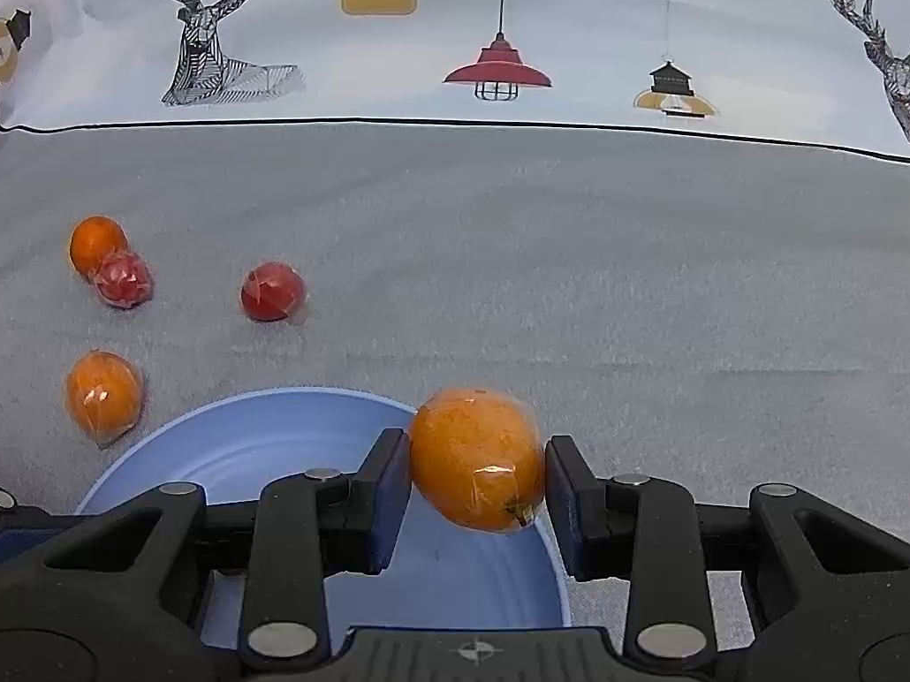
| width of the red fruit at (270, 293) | 3.4 cm |
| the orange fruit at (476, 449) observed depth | 14.5 cm |
